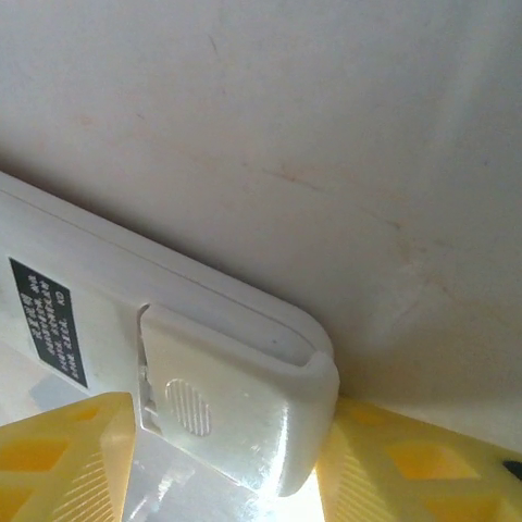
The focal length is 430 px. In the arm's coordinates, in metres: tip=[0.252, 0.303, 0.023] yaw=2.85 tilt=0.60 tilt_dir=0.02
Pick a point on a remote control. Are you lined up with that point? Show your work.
Remote control: at (90, 272)
Going straight down, the gripper lands at: (223, 413)
Gap right in the picture ~ -0.026 m
Gap up in the picture ~ 0.033 m
Picture right, in the arm's axes = (cos(yaw), sin(yaw)) = (cos(2.85), sin(2.85)) = (-0.958, 0.287)
Picture up, in the arm's axes = (-sin(yaw), cos(yaw)) = (-0.287, -0.958)
Move = gap right * picture right + gap up * picture up = -0.026 * (-0.958, 0.287) + 0.033 * (-0.287, -0.958) = (0.015, -0.039) m
Goal = tip + move = (0.252, 0.303) + (0.015, -0.039) = (0.267, 0.264) m
Distance to move = sqrt(0.015**2 + (-0.039)**2) = 0.042 m
Lined up (within 0.02 m)? 0.042 >= 0.02, so no
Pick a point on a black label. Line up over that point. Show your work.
Black label: at (46, 321)
Going straight down, the gripper lands at: (223, 413)
Gap right in the picture ~ -0.042 m
Gap up in the picture ~ 0.012 m
Picture right, in the arm's axes = (cos(yaw), sin(yaw)) = (cos(2.85), sin(2.85)) = (-0.958, 0.287)
Picture up, in the arm's axes = (-sin(yaw), cos(yaw)) = (-0.287, -0.958)
Move = gap right * picture right + gap up * picture up = -0.042 * (-0.958, 0.287) + 0.012 * (-0.287, -0.958) = (0.037, -0.024) m
Goal = tip + move = (0.252, 0.303) + (0.037, -0.024) = (0.289, 0.279) m
Distance to move = sqrt(0.037**2 + (-0.024)**2) = 0.044 m
Already lined up (within 0.02 m)? 0.044 >= 0.02, so no
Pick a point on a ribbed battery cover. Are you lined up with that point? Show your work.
Ribbed battery cover: at (231, 402)
Going straight down, the gripper lands at: (223, 413)
Gap right in the picture ~ 0.007 m
Gap up in the picture ~ 0.017 m
Picture right, in the arm's axes = (cos(yaw), sin(yaw)) = (cos(2.85), sin(2.85)) = (-0.958, 0.287)
Picture up, in the arm's axes = (-sin(yaw), cos(yaw)) = (-0.287, -0.958)
Move = gap right * picture right + gap up * picture up = 0.007 * (-0.958, 0.287) + 0.017 * (-0.287, -0.958) = (-0.012, -0.014) m
Goal = tip + move = (0.252, 0.303) + (-0.012, -0.014) = (0.240, 0.289) m
Distance to move = sqrt((-0.012)**2 + (-0.014)**2) = 0.018 m
Lined up (within 0.02 m)? 0.018 < 0.02, so yes
